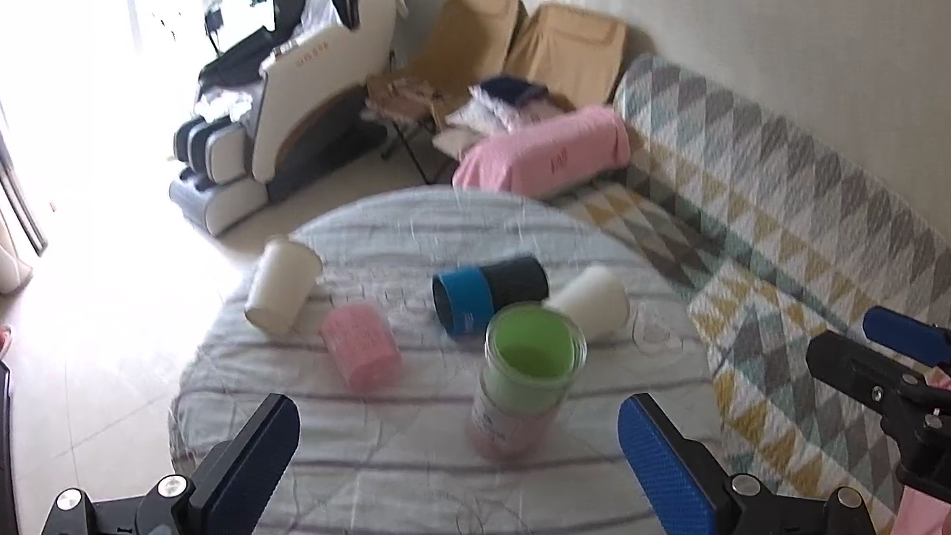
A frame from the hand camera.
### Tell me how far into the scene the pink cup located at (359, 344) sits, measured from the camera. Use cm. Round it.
36 centimeters.

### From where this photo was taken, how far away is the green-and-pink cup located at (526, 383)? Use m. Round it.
0.25 meters.

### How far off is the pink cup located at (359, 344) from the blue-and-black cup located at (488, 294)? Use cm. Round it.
13 centimeters.

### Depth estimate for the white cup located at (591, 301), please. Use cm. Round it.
39 centimeters.

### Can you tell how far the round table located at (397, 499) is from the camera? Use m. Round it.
0.30 meters.

